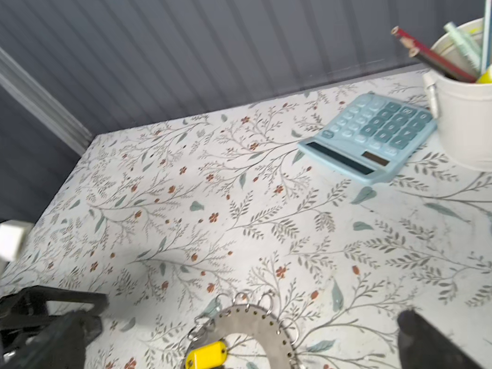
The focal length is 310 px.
Q1. What's the lateral misalignment of the yellow-tagged key near (x=207, y=358) relative to the jaws? Measure in cm. Format: JSON Positive means left.
A1. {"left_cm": 3.5}

Q2. What vertical offset, in the gripper frame, lies between the yellow-tagged key near (x=207, y=358) and the gripper's approach axis? Measure in cm. Format: JSON Positive means down.
A2. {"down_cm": 25.6}

